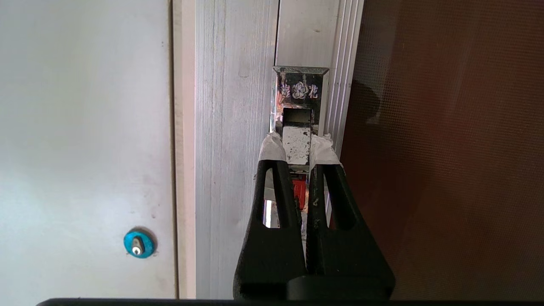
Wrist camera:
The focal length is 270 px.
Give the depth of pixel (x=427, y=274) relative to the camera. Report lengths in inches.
13.7 inches
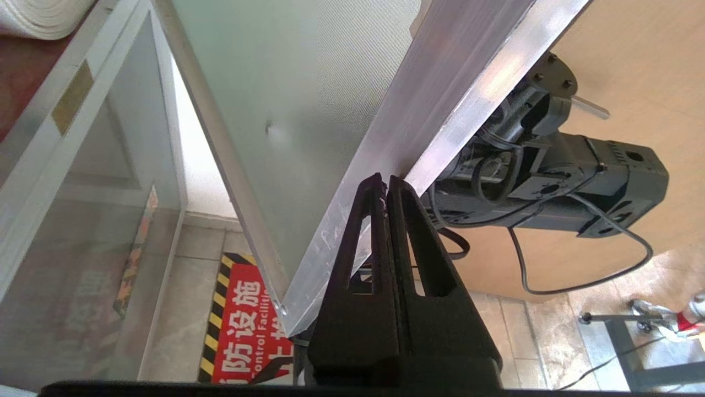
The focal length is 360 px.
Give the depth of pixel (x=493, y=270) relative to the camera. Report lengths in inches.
59.8 inches
